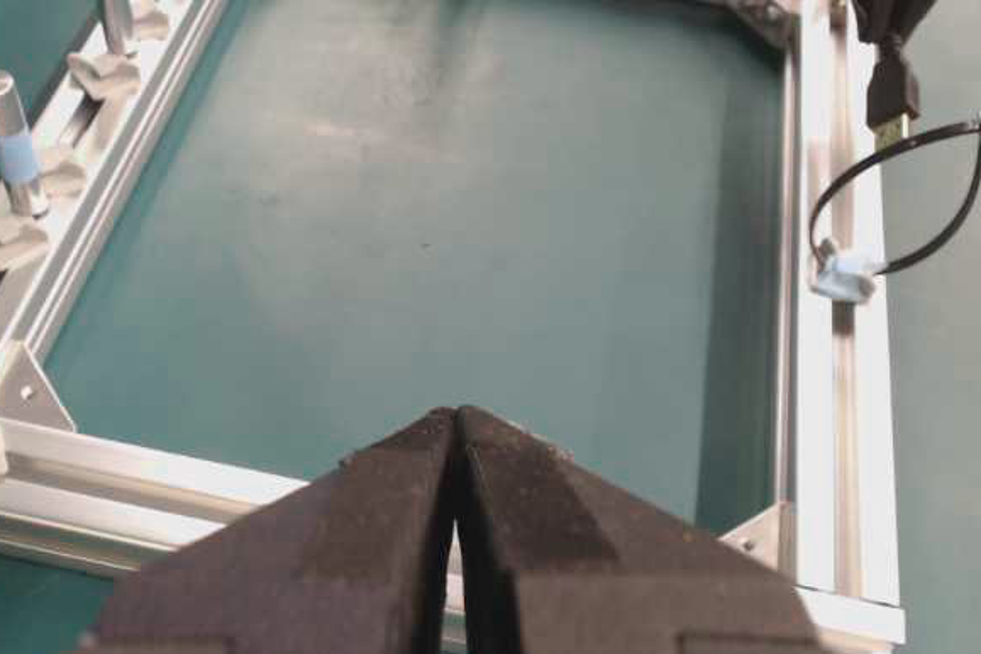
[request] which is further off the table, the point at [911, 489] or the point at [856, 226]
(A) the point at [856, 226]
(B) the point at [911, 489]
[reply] A
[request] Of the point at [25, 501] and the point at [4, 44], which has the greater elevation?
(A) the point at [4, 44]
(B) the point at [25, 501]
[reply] B
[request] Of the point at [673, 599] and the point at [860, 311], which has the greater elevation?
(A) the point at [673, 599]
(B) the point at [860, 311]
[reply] A
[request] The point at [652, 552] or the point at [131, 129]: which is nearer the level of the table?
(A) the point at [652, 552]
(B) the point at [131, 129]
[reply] B
